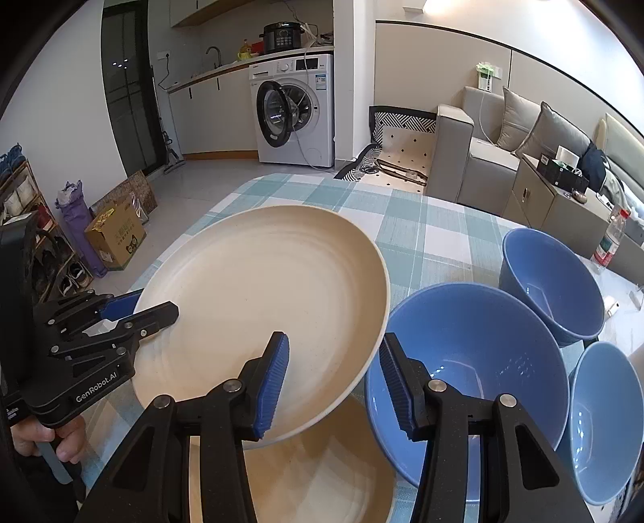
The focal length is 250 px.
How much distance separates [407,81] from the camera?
1382mm

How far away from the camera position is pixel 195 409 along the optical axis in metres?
0.069

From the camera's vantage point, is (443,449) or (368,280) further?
(368,280)

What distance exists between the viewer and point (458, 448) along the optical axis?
4.8cm

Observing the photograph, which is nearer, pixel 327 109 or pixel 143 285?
pixel 143 285

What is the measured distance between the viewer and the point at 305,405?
4.69 inches

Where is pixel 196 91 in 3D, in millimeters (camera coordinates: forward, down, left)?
(1482, -1684, 1233)

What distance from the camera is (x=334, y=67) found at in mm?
1097

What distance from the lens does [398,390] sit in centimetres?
8.5

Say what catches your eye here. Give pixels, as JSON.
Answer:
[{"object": "water bottle", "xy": [612, 237]}]

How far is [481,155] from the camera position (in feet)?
3.339

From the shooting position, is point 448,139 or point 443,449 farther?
point 448,139

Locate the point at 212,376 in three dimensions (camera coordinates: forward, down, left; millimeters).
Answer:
(140, 65, 80)

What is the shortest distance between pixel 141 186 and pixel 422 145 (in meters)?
2.176

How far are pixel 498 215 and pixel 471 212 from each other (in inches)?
39.74

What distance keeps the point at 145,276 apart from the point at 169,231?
1.154 metres

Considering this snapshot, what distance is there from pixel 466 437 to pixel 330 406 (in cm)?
6.4

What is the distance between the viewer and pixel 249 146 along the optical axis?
180.9cm
